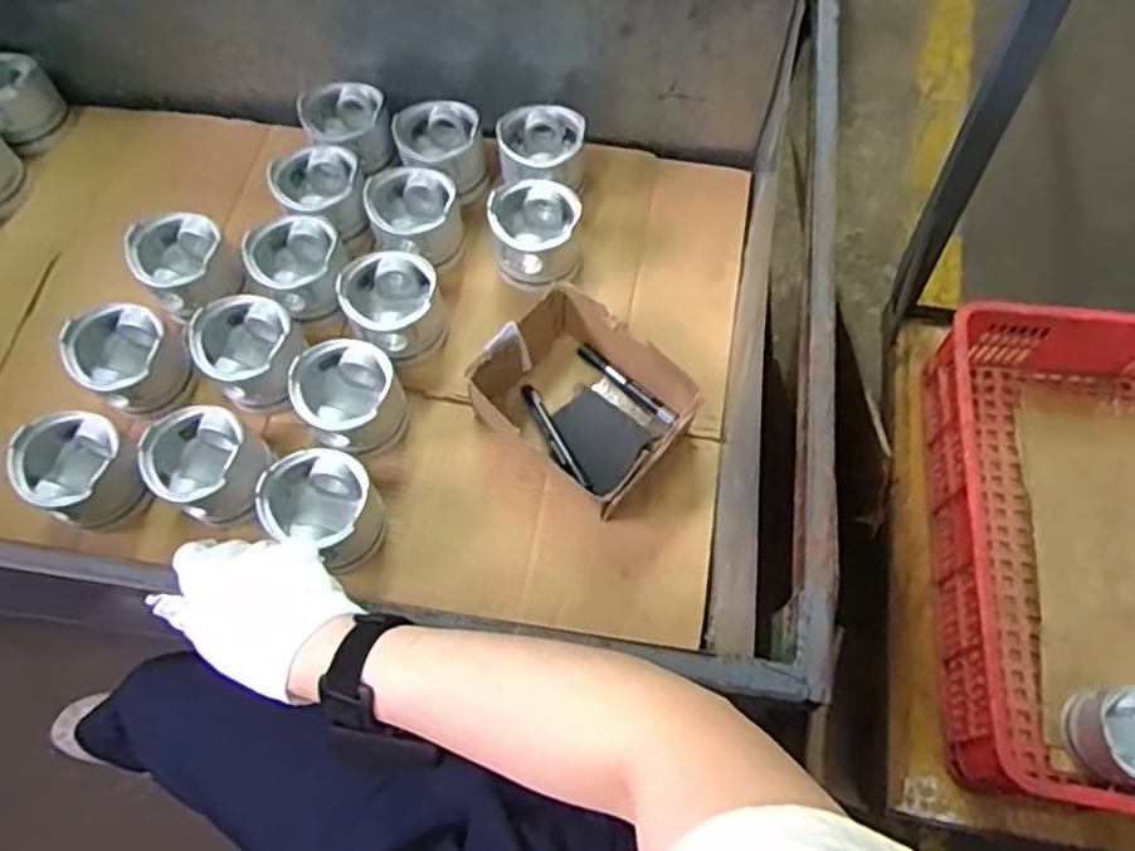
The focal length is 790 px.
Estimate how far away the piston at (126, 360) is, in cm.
86.8
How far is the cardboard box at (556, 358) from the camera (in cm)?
83.6
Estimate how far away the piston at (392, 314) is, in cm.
89.0
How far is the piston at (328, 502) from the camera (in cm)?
78.5
